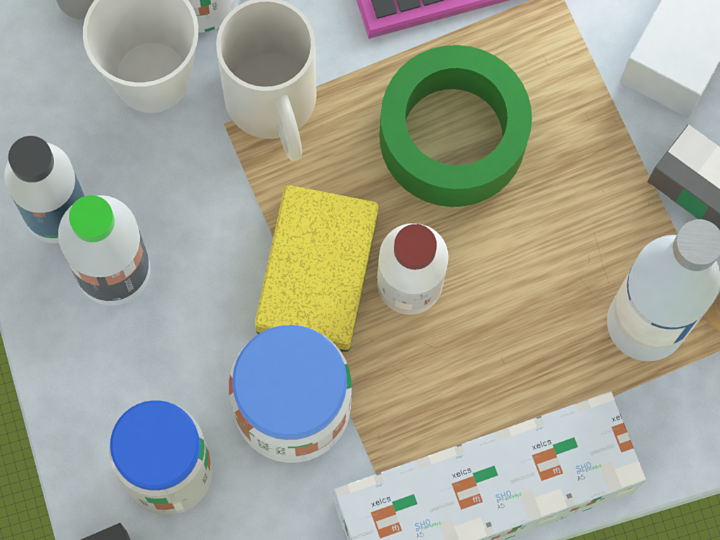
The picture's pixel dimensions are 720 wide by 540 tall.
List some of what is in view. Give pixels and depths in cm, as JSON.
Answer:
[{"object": "cup", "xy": [143, 49], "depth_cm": 158.9}]

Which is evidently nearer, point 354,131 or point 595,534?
point 354,131

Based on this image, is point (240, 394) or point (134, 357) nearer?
point (240, 394)

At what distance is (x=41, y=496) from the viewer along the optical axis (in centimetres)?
237.4

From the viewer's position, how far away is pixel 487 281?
1.55 m

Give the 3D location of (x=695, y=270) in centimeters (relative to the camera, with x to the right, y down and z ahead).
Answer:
(21.7, 0.0, 133.2)

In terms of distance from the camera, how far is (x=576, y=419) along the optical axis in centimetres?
145.7

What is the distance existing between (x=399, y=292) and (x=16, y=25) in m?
0.38

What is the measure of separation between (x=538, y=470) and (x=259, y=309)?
23.6cm

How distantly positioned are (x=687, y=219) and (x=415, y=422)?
0.26m

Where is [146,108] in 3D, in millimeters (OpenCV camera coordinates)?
(-162, -122, 1564)

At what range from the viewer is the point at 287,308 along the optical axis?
151.2 centimetres

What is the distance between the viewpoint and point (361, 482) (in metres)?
1.44

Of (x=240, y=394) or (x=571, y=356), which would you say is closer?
(x=240, y=394)

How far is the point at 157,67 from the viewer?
1.59 metres

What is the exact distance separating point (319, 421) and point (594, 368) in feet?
0.77

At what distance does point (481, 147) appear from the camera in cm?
157.7

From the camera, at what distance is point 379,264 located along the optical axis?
1.48 meters
